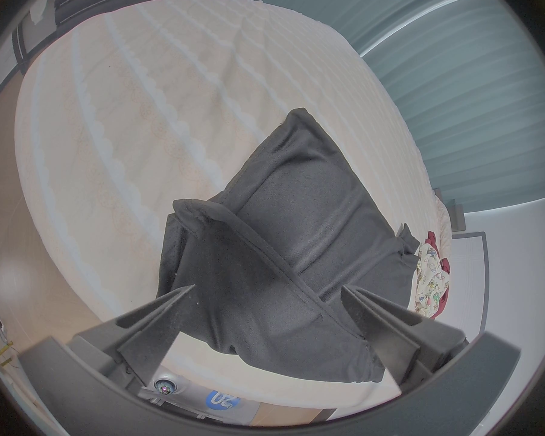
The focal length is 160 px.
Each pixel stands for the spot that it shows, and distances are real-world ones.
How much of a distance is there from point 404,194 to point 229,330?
1.981 feet

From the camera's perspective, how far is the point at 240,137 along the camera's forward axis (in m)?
0.17

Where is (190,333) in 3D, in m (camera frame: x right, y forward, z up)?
(-0.074, 0.113, -0.106)

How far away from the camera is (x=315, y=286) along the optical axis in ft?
0.62

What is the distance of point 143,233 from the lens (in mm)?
111

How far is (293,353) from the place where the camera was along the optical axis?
16.1 cm

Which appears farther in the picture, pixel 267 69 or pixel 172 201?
pixel 267 69

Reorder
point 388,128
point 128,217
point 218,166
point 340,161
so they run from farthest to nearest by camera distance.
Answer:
point 388,128 > point 340,161 > point 218,166 > point 128,217

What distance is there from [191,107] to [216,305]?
0.692ft

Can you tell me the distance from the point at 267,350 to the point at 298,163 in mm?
229

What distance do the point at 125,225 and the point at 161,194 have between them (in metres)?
0.04

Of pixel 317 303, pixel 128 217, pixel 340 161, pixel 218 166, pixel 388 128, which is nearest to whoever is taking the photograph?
pixel 128 217

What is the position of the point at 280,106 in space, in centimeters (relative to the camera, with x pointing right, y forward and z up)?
(1.2, 20.4, 16.6)

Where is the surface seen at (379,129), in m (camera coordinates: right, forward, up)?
(0.350, 0.405, 0.284)

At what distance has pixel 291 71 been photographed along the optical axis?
0.767 feet

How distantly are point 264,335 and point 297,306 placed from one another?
49mm

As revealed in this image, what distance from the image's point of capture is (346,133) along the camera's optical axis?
28.3cm

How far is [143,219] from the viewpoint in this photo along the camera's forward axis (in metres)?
0.11

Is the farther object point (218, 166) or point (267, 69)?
point (267, 69)

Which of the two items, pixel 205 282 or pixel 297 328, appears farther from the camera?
pixel 297 328

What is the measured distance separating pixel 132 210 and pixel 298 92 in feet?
0.99

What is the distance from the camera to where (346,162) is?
247 mm

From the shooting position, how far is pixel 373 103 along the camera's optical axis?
43.9 centimetres
